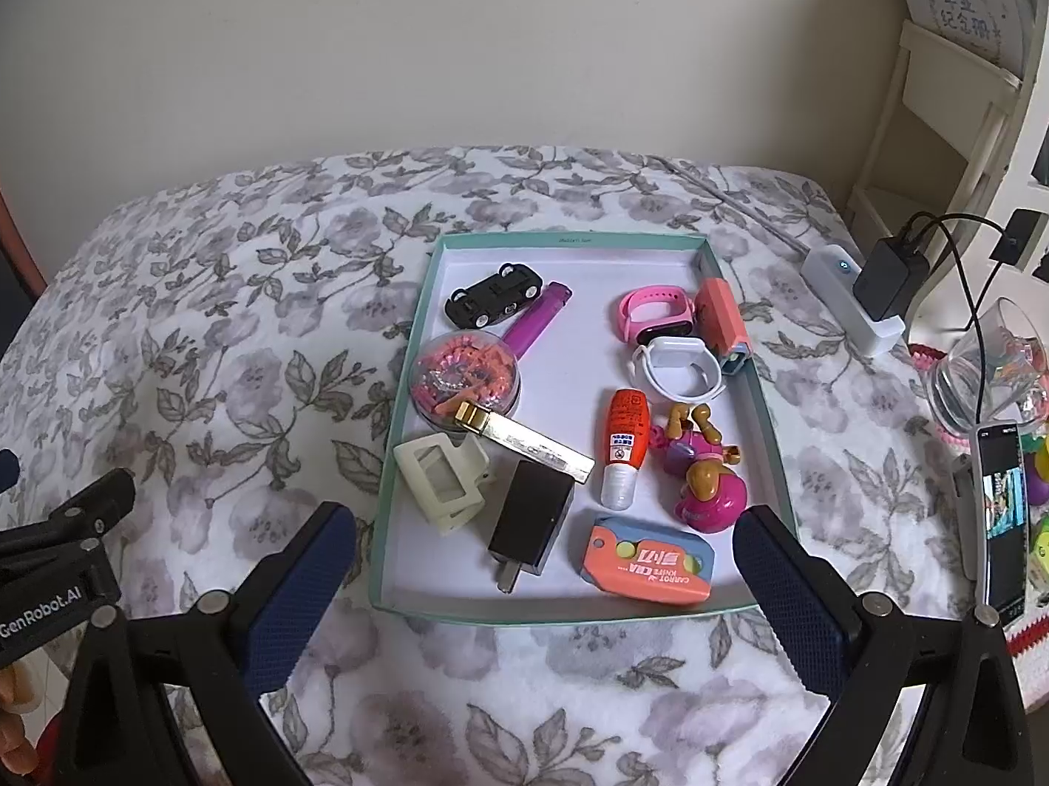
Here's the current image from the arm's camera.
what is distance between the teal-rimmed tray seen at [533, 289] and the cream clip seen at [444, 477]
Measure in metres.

Taking depth into account, the teal-rimmed tray seen at [533, 289] and the cream clip seen at [444, 477] are 0.157 m apart.

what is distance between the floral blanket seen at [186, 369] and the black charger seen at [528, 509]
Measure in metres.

Taking depth into account, the floral blanket seen at [186, 369] and the black charger seen at [528, 509] are 0.349 m apart.

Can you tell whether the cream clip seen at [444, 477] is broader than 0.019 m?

yes

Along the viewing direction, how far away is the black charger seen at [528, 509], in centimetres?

In camera coordinates, the black charger seen at [528, 509] has a depth of 22.1 cm.

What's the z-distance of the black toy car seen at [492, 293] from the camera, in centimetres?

The camera sees the black toy car seen at [492, 293] at a depth of 33.5 cm.

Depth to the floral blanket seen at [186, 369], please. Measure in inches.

In camera coordinates, the floral blanket seen at [186, 369] has a depth of 13.0 in.

